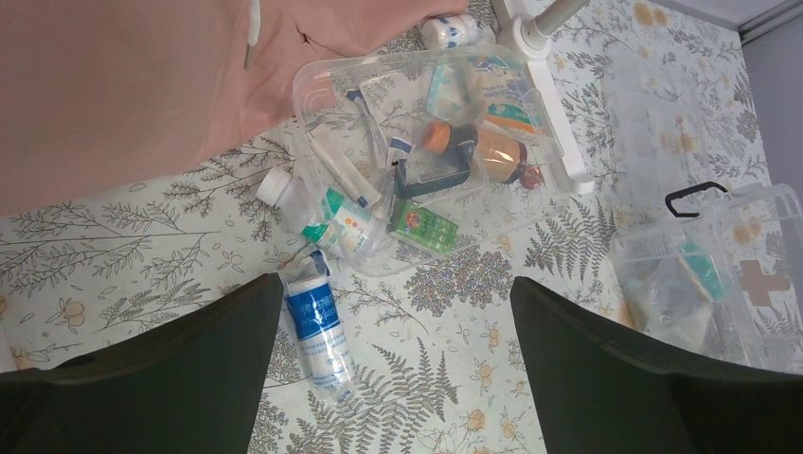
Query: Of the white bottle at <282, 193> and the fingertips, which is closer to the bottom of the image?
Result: The fingertips are closer to the bottom edge than the white bottle at <282, 193>.
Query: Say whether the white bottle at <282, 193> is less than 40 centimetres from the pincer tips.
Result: yes
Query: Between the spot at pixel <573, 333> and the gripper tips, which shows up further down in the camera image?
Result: The spot at pixel <573, 333> is further down in the camera image.
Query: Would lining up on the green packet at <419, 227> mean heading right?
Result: yes
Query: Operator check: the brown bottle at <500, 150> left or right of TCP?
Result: Going by the photo, right.
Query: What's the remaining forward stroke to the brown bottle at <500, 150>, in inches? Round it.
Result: Still 9 inches.
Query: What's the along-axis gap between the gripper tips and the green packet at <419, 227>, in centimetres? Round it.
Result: Still 16 centimetres.
